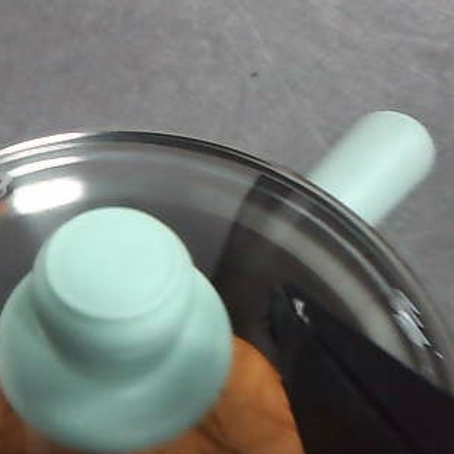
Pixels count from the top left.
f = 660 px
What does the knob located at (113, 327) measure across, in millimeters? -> About 44mm across.
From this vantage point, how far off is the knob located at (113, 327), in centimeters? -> That's 11.6cm.
